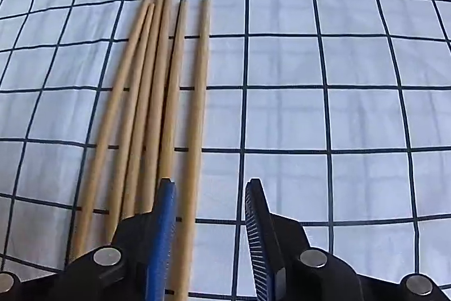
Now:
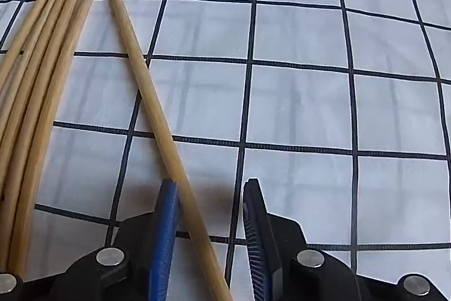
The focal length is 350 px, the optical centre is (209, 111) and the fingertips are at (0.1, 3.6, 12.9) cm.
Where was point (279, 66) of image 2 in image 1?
[347, 88]
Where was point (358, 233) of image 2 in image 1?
[417, 208]
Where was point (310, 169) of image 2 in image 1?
[376, 165]
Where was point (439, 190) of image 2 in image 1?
out of view
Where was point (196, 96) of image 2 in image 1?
[288, 117]
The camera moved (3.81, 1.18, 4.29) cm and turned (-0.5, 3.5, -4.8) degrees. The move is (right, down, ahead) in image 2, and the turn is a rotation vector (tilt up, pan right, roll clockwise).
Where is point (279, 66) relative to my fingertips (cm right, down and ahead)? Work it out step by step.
Match in image 1: (347, 88)
Lens distortion: too large to triangulate
Depth by eye ≈ 15.6 cm
Right of the camera = (x − centre x) × depth / focal length = (279 − 209) × 15.6 / 350 = 3.1 cm
Down from the camera = (y − centre y) × depth / focal length = (66 − 111) × 15.6 / 350 = -2.0 cm
Offset = (right, down, depth) − fingertips = (3.1, -2.0, 15.6) − (0.1, 3.6, 12.9) = (3.0, -5.6, 2.7) cm
Between the fingers? no
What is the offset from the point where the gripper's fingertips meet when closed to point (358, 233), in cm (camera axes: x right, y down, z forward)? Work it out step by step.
Match in image 1: (417, 208)
Lens distortion: too large to triangulate
Depth by eye ≈ 12.1 cm
Right of the camera ≈ 5.8 cm
Down from the camera ≈ 4.7 cm
Offset = (right, down, depth) − fingertips = (5.8, 4.7, 12.1) − (0.1, 3.6, 12.9) = (5.7, 1.1, -0.8) cm
Between the fingers? no
